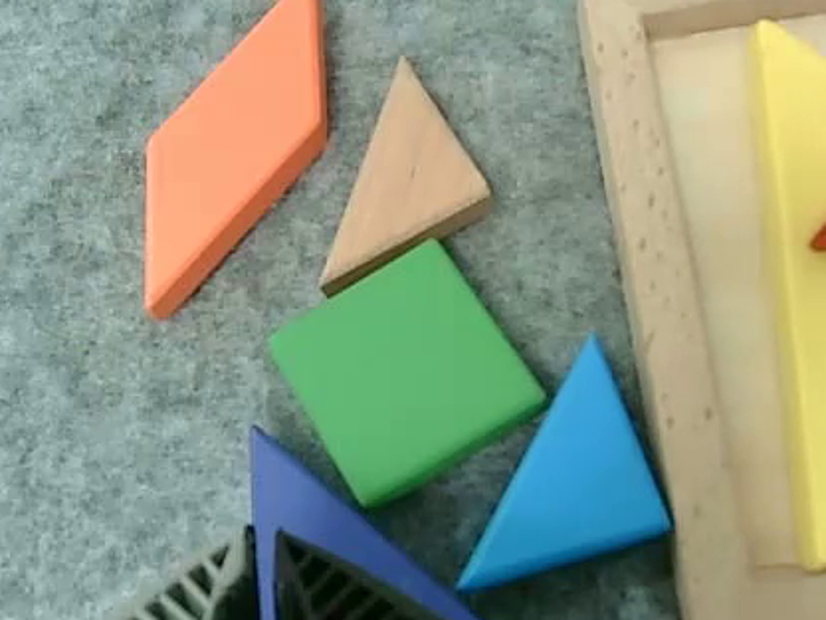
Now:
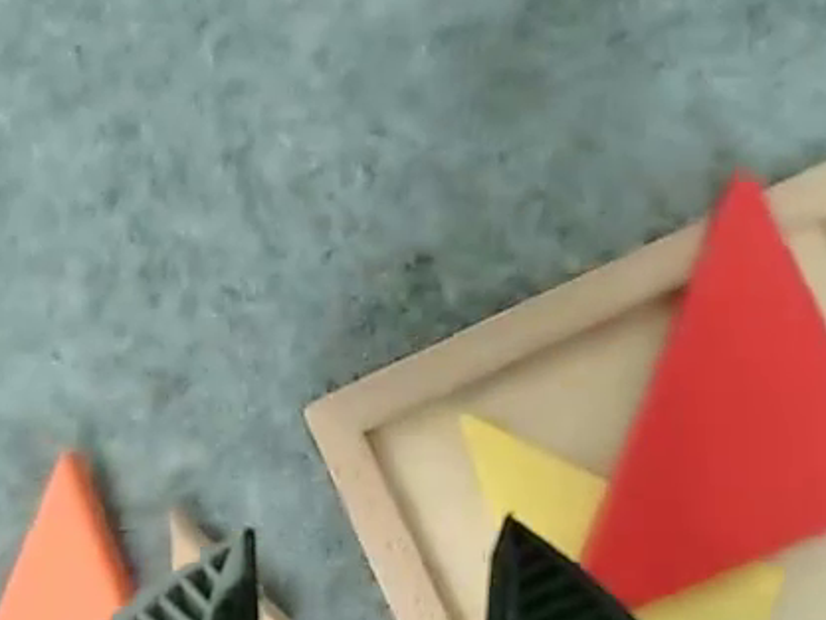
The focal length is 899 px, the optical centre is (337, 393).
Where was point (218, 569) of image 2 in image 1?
on the gripper
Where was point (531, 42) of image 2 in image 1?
out of view
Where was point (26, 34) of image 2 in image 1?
out of view
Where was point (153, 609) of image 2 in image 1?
on the gripper
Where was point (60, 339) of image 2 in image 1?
out of view
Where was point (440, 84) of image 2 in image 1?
out of view
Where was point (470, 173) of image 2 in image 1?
out of view
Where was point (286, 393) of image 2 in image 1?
out of view
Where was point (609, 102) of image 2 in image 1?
out of view
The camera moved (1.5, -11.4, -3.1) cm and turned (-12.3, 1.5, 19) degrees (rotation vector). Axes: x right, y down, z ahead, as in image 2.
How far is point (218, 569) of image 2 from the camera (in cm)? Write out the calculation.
Match in image 1: it moves with the camera, so can't triangulate
Depth ≈ 11.5 cm
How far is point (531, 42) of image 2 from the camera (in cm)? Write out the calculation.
Match in image 1: out of view, so can't triangulate
Depth ≈ 16.6 cm
